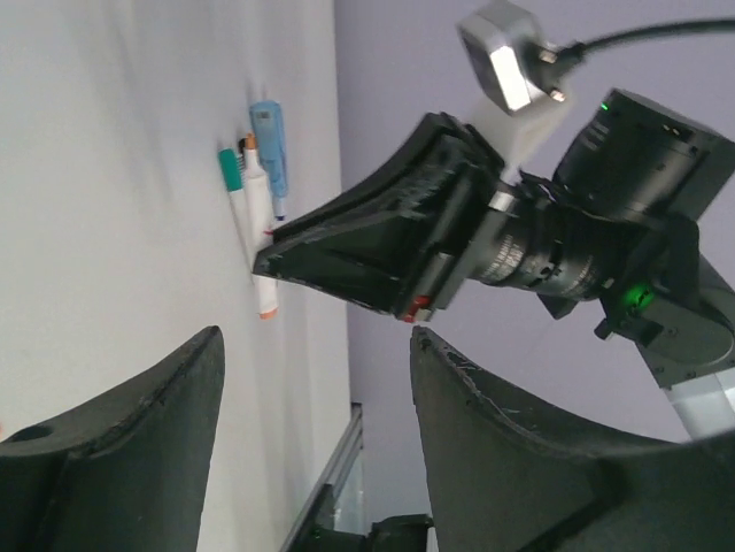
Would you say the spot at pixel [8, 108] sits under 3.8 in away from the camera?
No
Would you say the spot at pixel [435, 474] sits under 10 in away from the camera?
Yes
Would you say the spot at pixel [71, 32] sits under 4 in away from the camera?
No
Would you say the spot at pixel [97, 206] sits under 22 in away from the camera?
Yes
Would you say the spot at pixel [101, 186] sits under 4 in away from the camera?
No
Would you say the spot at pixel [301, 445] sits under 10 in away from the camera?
No
